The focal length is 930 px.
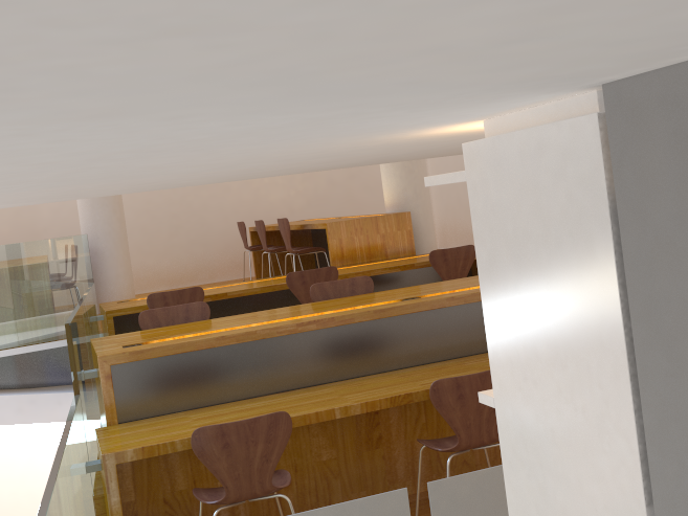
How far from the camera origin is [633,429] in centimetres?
102

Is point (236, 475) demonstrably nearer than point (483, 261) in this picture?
No

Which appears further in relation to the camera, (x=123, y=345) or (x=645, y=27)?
(x=123, y=345)

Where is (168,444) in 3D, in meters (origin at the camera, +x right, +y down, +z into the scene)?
(-0.70, 0.74, 3.73)

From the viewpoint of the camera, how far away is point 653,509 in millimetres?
1018

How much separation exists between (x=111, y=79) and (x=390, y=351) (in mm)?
4093

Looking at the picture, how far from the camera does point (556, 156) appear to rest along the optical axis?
1079 millimetres

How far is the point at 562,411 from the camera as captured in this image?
116cm

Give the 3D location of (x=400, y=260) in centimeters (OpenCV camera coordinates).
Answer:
(47, 2, 764)

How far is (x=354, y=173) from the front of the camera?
11.7 m

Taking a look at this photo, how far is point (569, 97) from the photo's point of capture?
1076mm

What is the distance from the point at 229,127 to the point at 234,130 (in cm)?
4

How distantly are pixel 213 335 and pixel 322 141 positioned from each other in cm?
314

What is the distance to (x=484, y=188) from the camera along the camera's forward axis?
1270 mm

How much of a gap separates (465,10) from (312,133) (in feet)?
2.24

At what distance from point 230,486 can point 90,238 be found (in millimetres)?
5818

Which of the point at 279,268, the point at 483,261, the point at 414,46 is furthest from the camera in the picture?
the point at 279,268

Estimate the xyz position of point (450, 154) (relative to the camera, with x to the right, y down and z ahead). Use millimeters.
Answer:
(288, -280, 2493)

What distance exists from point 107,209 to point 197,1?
8834 mm

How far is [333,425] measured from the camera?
4446 millimetres

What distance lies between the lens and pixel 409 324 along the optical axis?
4606mm

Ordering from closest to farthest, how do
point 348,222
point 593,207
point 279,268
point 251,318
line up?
1. point 593,207
2. point 251,318
3. point 348,222
4. point 279,268
